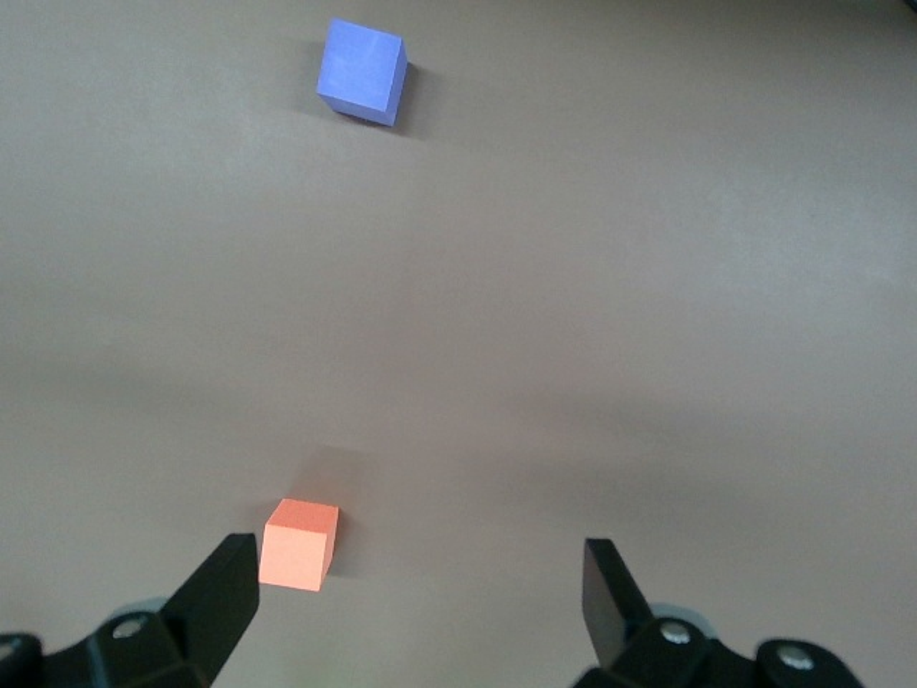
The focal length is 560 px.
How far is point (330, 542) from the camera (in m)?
0.56
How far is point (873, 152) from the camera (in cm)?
53.5
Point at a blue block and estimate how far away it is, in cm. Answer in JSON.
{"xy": [364, 63], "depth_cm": 45.4}
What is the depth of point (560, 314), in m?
0.56
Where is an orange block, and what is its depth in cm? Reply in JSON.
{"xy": [297, 545], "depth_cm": 53.5}
